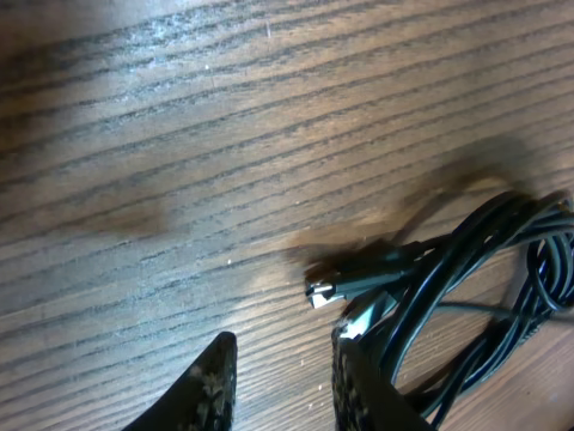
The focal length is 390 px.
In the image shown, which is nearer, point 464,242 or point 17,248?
point 17,248

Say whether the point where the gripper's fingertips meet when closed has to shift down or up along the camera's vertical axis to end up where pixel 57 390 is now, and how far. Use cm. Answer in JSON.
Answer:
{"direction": "down", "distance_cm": 1.8}

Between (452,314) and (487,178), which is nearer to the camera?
(487,178)

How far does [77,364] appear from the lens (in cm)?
11.4

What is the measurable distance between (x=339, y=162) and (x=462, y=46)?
61 millimetres

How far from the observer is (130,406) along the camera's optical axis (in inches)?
5.09

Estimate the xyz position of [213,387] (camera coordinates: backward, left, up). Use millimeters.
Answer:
(-69, 13, -31)

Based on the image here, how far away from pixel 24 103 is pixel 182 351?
86 mm

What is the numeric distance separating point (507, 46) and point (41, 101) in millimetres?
155

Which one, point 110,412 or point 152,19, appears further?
point 110,412

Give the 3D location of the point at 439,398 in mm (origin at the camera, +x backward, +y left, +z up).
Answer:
(-227, -90, -108)

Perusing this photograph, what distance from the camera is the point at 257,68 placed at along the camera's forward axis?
104 mm

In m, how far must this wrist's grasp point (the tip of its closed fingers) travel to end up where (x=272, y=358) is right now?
0.062

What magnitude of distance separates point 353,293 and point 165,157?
87 millimetres

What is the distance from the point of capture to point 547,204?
0.168m

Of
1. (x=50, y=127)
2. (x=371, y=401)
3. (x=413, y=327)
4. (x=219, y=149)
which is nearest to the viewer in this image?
(x=371, y=401)

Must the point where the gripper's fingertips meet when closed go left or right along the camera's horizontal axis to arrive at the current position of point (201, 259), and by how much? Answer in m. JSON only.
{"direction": "left", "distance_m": 0.026}

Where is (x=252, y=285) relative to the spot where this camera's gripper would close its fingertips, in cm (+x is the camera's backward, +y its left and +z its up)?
(-3.8, 1.2, 1.0)

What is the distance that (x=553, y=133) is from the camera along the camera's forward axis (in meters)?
0.182

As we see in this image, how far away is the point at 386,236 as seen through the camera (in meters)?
0.156

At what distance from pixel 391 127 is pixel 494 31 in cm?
5.3

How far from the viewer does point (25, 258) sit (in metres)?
0.096

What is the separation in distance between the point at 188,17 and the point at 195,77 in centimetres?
1.4

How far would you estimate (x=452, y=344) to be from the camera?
0.219 m

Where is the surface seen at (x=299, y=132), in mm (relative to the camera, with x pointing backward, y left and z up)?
(-118, -4, 25)

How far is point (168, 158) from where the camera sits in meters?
0.103

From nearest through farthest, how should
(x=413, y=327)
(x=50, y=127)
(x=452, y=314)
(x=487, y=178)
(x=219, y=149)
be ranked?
(x=50, y=127)
(x=219, y=149)
(x=413, y=327)
(x=487, y=178)
(x=452, y=314)
